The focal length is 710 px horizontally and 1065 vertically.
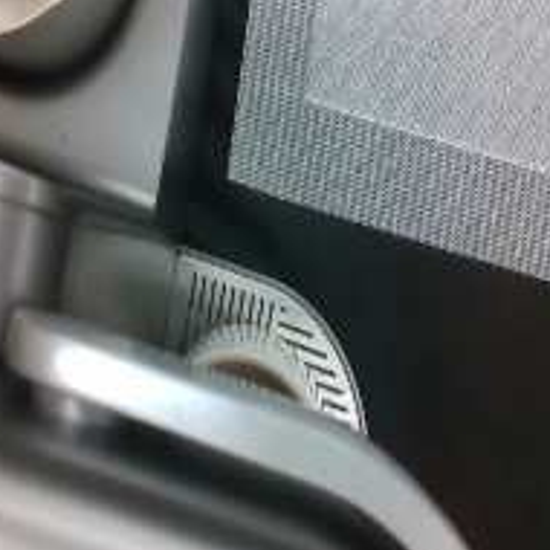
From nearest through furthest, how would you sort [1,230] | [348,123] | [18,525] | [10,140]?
[18,525]
[1,230]
[10,140]
[348,123]

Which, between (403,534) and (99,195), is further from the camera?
(99,195)

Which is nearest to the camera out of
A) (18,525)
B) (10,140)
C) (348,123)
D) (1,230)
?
(18,525)

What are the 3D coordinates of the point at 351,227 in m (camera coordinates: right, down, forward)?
(0.046, -0.019, 0.429)

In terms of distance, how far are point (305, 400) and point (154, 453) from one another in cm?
17.8

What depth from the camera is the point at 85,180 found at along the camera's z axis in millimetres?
291

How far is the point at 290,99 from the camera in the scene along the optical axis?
0.429 metres

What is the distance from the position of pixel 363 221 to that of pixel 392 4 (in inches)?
3.51

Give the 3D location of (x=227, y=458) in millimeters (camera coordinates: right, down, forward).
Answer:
(-10, 25, 143)

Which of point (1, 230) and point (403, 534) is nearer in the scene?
point (403, 534)

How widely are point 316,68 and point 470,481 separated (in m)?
0.190

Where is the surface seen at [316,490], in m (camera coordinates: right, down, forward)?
(0.008, 0.028, 0.140)

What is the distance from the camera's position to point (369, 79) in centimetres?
43.1

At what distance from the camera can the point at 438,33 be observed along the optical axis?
0.433 m

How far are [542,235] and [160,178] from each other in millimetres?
251

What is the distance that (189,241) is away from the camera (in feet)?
1.381

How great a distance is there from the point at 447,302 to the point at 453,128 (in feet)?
0.230

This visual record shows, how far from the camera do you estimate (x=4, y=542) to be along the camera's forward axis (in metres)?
0.122

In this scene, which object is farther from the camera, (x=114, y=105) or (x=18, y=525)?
(x=114, y=105)

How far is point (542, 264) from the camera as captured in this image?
43.4 cm

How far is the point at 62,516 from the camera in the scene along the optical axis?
12.4 cm

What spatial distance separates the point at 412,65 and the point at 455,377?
5.07 inches

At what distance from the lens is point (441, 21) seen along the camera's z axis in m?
0.433
